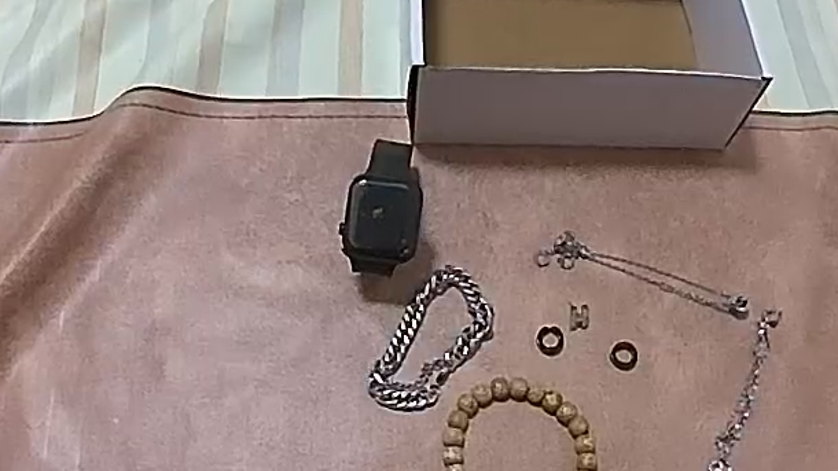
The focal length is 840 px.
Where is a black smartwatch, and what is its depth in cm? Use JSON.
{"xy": [381, 219], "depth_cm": 38.1}
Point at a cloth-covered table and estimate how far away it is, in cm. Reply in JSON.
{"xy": [139, 416], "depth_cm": 38.5}
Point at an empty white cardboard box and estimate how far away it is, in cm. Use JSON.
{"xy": [585, 107], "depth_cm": 41.6}
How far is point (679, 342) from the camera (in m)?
0.41
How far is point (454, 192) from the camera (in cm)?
43.8
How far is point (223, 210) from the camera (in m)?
0.43
